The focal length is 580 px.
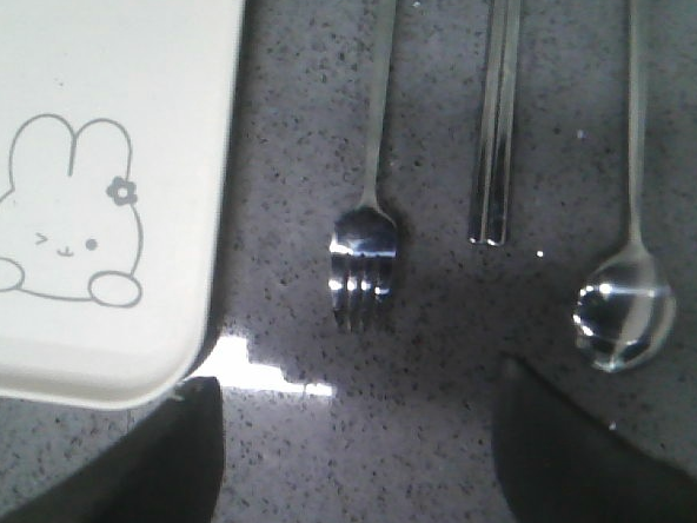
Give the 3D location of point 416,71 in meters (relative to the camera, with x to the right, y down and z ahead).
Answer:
(0.026, -0.074, 0.226)

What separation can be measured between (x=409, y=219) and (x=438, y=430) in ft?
0.271

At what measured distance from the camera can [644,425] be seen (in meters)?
0.224

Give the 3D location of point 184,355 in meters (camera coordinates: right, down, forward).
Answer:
(-0.062, 0.035, 0.220)

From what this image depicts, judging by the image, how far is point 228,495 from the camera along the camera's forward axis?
0.753ft

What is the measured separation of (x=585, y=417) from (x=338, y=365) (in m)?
0.142

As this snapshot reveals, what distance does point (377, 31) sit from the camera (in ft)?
0.737

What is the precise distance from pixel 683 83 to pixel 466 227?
0.099 meters

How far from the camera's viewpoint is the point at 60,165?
228mm

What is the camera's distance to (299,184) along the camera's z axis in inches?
8.93

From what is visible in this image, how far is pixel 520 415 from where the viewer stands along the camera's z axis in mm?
102

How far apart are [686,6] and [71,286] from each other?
0.262 meters

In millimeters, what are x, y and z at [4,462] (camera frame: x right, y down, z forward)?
(-136, 79, 232)

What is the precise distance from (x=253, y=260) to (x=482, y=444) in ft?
0.373

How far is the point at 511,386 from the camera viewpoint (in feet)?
0.343

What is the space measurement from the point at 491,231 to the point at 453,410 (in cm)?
7.1

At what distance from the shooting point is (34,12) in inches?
9.02

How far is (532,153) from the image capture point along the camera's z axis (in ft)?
0.736
